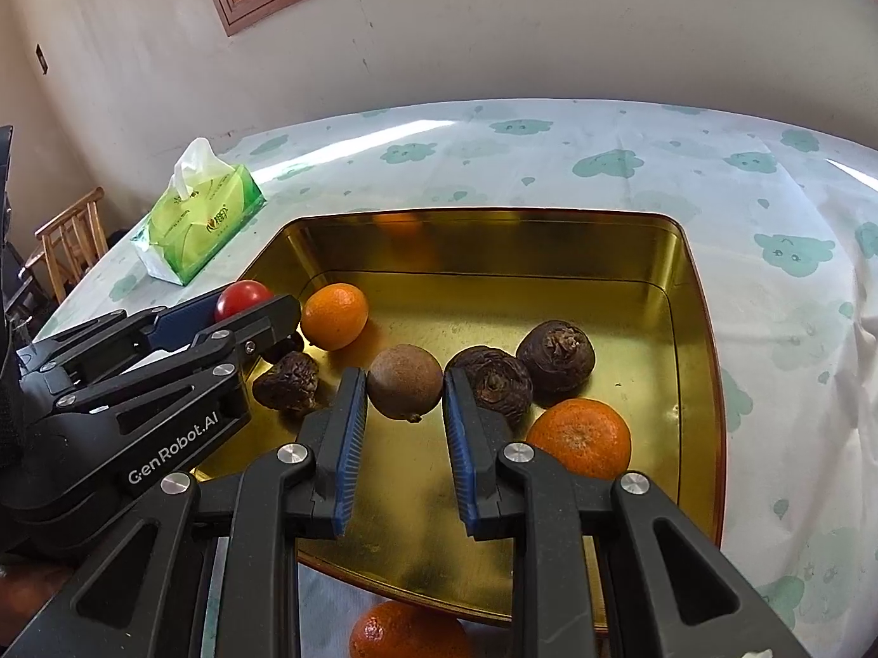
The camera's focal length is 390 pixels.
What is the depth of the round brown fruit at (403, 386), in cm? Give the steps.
Physical span ≈ 2.3 cm
Edges: (398, 420), (410, 344)
Span in the image = √((410 − 398)² + (420 − 344)²) = 77 px
Depth = focal length × physical span ÷ span in the image = 390 × 2.3 ÷ 77 = 11.6 cm
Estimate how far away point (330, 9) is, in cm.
56.4
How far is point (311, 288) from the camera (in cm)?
26.9
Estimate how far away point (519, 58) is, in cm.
49.0
